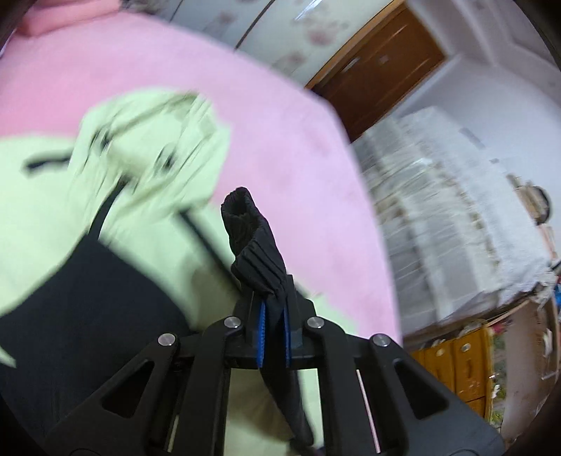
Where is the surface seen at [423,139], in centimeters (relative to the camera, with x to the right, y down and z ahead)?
(108.3, -63.5, 124.9)

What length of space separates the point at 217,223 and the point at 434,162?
1.455 m

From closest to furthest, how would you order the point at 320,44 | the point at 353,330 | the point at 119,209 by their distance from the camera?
1. the point at 119,209
2. the point at 353,330
3. the point at 320,44

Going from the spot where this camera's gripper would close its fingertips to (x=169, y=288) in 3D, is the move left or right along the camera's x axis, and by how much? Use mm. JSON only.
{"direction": "left", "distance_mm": 117}

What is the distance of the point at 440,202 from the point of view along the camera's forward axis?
3.282 ft

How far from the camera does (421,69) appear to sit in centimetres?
156.8

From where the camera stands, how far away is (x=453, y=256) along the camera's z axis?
84.0cm

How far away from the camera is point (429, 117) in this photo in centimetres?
131.1

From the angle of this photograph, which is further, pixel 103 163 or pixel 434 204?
pixel 434 204

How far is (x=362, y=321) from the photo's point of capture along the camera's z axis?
36.5 centimetres

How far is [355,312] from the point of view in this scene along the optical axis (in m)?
0.368

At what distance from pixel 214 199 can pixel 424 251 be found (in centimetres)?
116.6

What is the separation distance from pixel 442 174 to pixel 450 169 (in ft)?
0.259

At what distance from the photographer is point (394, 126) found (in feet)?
4.836

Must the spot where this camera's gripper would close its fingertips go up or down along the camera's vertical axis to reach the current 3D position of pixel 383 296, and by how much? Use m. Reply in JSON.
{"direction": "down", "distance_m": 0.138}

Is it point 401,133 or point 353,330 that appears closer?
point 353,330

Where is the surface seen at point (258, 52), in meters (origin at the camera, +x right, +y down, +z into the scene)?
(-0.177, -1.581, 1.506)

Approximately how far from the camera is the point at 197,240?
0.259 metres

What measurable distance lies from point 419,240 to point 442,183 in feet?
1.317

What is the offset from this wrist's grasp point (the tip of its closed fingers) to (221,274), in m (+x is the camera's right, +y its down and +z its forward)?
(-0.069, 0.027, 0.124)

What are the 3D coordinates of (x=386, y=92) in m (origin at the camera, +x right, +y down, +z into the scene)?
(1.357, -1.639, 2.063)

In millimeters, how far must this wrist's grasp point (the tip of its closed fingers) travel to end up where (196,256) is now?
153

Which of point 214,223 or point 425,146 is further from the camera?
point 425,146

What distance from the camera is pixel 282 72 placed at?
1714 mm

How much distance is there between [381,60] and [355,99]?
66.2cm

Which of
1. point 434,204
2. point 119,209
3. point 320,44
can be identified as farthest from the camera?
point 320,44

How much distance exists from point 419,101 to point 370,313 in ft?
8.316
